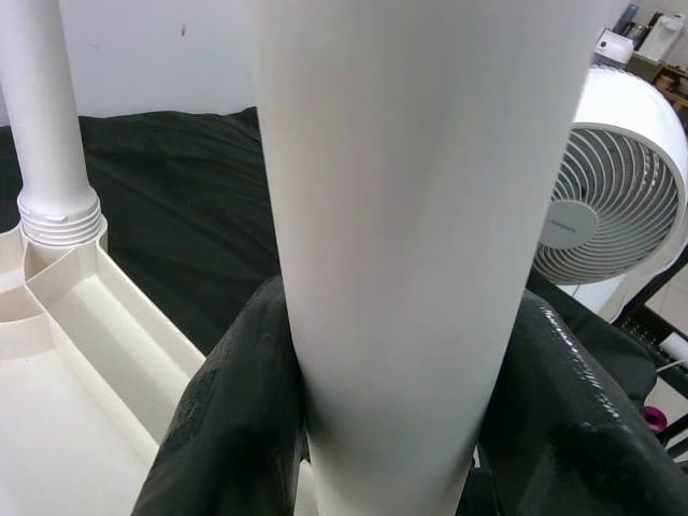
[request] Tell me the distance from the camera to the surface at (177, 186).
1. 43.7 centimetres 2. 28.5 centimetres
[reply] 1. 43.7 centimetres
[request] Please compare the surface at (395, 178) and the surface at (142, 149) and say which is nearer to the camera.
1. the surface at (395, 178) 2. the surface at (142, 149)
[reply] 1. the surface at (395, 178)
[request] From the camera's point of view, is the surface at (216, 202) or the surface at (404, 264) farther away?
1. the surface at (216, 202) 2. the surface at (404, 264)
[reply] 1. the surface at (216, 202)
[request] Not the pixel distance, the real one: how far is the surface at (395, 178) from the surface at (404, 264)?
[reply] 1.1 centimetres
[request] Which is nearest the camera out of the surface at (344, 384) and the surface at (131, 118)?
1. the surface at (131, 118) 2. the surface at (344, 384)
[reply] 2. the surface at (344, 384)
